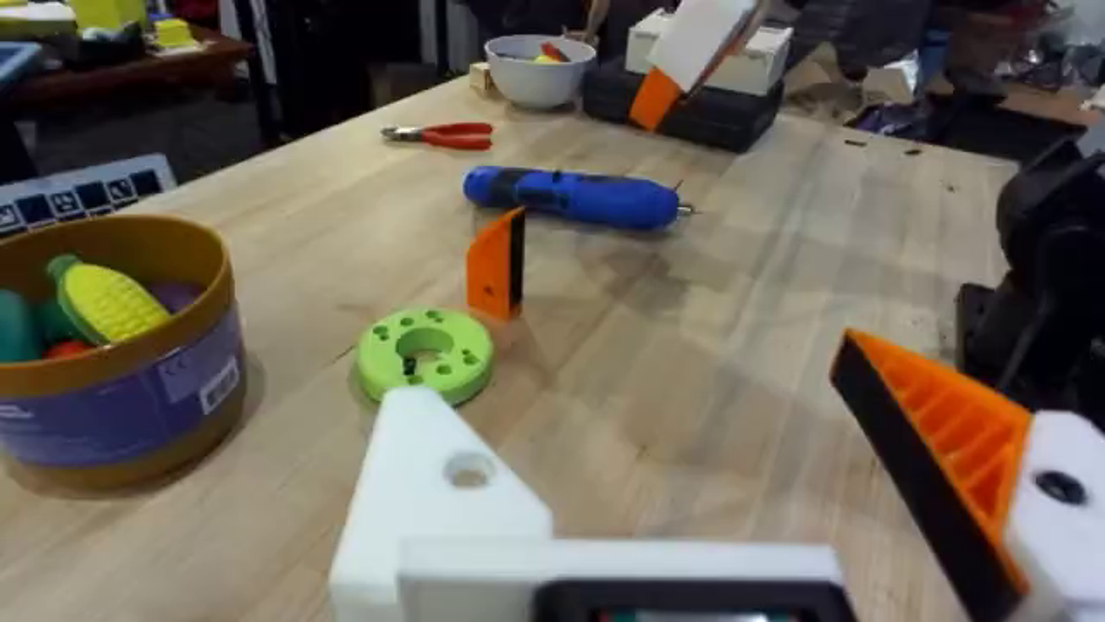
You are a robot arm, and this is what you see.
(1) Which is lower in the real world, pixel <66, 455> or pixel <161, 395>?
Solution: Pixel <66, 455>
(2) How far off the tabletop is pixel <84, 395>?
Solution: 0.076 m
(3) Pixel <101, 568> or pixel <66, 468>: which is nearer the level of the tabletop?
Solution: Pixel <101, 568>
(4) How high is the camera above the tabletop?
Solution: 0.283 m
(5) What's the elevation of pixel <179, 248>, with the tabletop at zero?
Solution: 0.080 m
